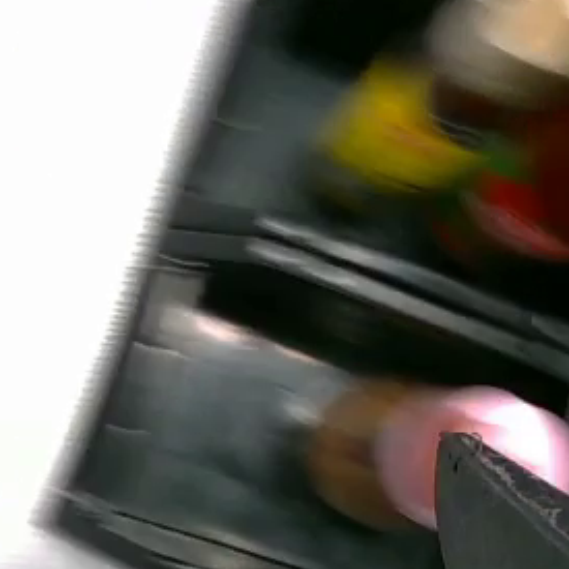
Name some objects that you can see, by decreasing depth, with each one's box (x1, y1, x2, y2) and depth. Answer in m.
1. brown round object: [306, 379, 420, 530]; 0.330 m
2. yellow jar: [325, 58, 482, 194]; 0.286 m

